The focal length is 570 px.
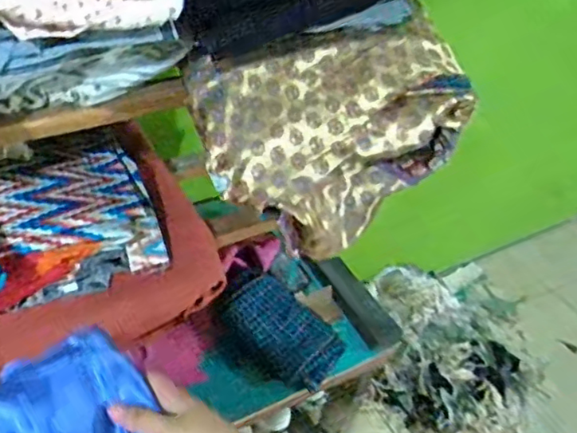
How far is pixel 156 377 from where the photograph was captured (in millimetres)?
462

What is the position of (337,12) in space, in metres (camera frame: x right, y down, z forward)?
(0.047, -0.207, 0.572)

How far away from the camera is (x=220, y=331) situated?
36.79 inches

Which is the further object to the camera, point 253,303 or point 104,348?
point 253,303

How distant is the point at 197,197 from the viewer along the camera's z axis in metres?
0.88

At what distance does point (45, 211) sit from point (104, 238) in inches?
2.73

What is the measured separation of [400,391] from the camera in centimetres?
156.5

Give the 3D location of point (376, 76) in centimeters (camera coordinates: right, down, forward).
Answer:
(8.3, -14.0, 56.8)

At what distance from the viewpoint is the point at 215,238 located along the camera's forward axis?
0.75m

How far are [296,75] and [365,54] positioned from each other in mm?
77

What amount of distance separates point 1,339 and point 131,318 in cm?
14.7

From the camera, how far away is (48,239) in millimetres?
571

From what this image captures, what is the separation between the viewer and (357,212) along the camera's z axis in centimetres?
63.1

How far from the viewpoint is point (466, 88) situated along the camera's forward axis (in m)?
0.61

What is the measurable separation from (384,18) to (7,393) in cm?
49.0

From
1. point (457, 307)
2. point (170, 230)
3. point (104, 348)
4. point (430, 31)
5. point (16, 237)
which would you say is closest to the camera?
point (104, 348)

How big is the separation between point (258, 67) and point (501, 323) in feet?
4.89

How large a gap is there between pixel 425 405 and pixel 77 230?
3.961 ft

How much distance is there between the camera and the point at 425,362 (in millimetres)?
1603

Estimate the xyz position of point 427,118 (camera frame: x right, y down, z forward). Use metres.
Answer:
(0.134, -0.100, 0.585)

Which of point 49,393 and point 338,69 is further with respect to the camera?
point 338,69

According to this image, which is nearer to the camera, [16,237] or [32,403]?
[32,403]

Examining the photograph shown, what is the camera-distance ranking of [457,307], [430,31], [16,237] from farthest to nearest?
1. [457,307]
2. [430,31]
3. [16,237]
